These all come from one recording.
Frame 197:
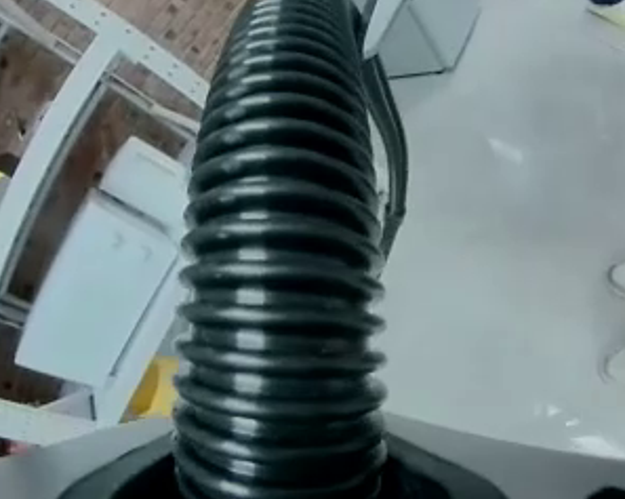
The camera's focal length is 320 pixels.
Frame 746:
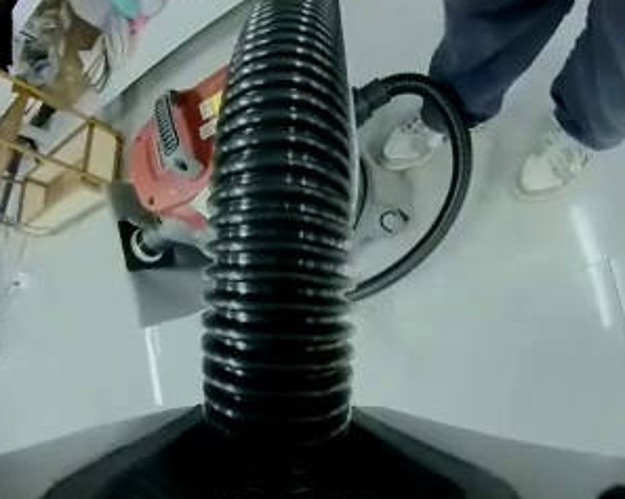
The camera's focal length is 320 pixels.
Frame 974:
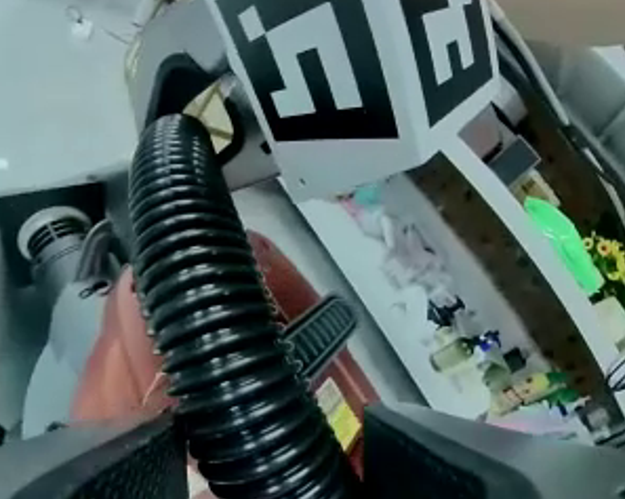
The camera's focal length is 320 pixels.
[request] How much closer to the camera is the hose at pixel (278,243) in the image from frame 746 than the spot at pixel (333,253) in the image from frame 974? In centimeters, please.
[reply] 86.4cm
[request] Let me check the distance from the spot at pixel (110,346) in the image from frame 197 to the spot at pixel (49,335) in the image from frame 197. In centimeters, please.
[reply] 15.3cm
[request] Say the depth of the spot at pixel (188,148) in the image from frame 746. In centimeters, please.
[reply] 36.0cm
